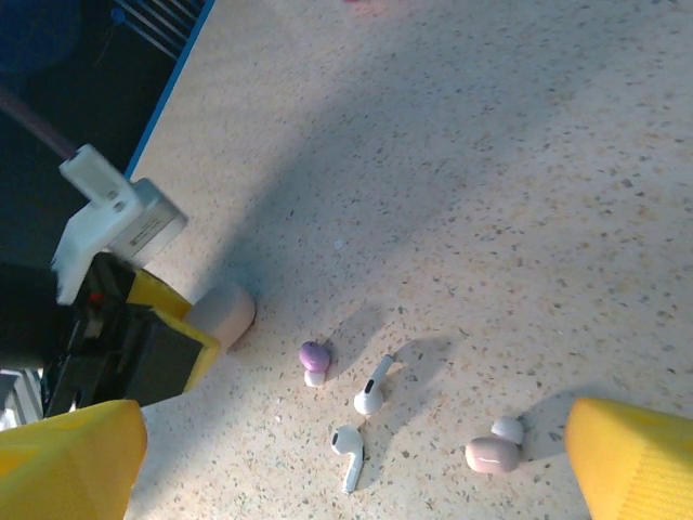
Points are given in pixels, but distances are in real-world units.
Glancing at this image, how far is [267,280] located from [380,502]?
0.17 metres

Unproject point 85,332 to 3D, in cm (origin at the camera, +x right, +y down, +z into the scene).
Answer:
(-13.5, 3.5, 21.6)

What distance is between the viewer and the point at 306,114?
36.8 centimetres

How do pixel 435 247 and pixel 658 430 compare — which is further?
pixel 435 247

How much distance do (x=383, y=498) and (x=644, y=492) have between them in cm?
16.1

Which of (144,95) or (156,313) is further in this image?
(144,95)

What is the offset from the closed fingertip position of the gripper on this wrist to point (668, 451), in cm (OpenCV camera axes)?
(4.9, -0.5, -2.7)

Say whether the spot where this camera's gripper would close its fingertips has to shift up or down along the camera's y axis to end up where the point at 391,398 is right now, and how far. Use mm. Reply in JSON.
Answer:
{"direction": "down", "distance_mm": 36}

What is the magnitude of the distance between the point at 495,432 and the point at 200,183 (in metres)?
0.39

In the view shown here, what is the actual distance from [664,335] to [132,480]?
18.2cm

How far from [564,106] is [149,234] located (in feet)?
0.75

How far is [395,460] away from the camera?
210 millimetres

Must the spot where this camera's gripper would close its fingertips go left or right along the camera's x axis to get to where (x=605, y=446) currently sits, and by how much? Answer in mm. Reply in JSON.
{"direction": "right", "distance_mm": 48}

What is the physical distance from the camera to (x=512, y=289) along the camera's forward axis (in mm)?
202

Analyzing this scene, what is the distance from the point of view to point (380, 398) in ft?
0.73

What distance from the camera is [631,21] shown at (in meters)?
0.21

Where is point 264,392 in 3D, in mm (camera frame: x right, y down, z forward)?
(-56, 87, 286)

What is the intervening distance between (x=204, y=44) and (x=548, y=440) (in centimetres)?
64.4

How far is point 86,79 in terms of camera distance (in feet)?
1.98

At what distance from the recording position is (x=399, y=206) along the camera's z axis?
0.27 meters

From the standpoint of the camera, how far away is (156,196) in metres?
0.23

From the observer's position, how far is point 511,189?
0.724 ft

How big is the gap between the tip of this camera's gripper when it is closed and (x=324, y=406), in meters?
0.17

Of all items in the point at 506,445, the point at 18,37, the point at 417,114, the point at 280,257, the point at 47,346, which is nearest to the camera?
the point at 506,445

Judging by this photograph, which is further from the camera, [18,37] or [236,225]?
[18,37]

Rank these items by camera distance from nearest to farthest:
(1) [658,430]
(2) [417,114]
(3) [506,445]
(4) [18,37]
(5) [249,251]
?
1. (1) [658,430]
2. (3) [506,445]
3. (2) [417,114]
4. (5) [249,251]
5. (4) [18,37]

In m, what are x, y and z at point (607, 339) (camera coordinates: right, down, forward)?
(0.106, 0.031, 0.171)
